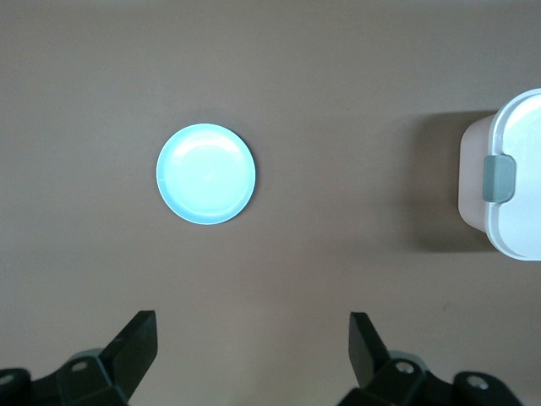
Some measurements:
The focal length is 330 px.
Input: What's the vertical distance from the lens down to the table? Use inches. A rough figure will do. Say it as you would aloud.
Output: Twenty-four inches
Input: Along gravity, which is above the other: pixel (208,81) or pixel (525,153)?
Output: Pixel (525,153)
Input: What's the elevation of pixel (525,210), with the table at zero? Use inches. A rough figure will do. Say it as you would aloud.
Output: Six inches
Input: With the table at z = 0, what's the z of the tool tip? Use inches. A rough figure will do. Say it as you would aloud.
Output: Eighteen inches
